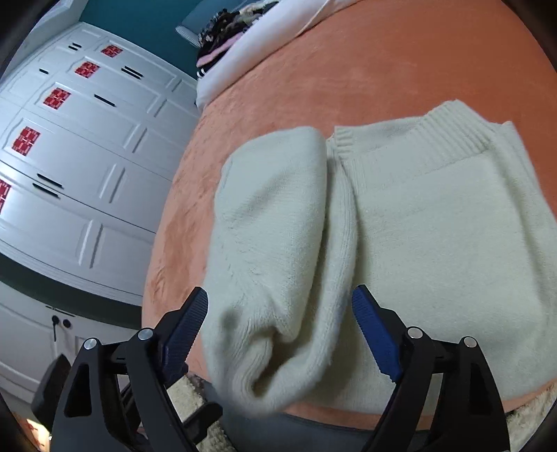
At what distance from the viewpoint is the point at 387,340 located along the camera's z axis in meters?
0.069

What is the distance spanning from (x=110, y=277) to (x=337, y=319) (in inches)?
47.26

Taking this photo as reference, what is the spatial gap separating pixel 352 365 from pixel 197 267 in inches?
12.37

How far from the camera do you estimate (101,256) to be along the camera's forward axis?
2.787 ft

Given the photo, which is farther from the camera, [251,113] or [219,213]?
[251,113]

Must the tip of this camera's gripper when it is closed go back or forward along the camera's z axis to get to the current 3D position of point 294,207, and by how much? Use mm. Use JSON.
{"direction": "forward", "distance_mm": 23}

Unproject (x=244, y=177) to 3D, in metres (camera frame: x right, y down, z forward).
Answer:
(-0.032, -0.053, 0.191)

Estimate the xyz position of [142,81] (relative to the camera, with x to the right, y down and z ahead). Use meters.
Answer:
(-1.131, -1.266, 1.148)

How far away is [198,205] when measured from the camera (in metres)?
0.476

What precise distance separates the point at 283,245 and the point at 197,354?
0.281 metres

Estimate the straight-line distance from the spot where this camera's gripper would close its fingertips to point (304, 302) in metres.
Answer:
0.018

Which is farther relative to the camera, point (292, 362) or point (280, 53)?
point (280, 53)

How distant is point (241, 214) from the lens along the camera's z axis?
174 millimetres

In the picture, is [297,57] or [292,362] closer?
[292,362]

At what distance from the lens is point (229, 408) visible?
118 millimetres

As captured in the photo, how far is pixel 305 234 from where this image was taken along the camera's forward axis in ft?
0.470

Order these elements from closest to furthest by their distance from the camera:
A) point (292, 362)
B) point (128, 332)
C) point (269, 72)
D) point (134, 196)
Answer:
1. point (292, 362)
2. point (269, 72)
3. point (128, 332)
4. point (134, 196)

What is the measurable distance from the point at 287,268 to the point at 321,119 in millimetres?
261

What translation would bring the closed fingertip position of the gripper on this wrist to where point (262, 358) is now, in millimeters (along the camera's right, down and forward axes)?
(-13, 46, -2)

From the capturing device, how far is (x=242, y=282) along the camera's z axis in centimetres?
15.1

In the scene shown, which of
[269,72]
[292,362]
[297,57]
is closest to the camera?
[292,362]

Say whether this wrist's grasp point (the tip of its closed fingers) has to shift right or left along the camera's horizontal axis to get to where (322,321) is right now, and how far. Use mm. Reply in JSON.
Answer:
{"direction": "right", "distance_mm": 28}

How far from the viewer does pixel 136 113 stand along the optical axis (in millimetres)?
1120

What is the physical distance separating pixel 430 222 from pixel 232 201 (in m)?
0.170

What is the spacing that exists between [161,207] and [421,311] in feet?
4.599

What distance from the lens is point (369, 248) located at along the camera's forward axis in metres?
0.174

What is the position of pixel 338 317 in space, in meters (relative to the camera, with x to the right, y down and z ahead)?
(0.040, 0.056, 0.134)
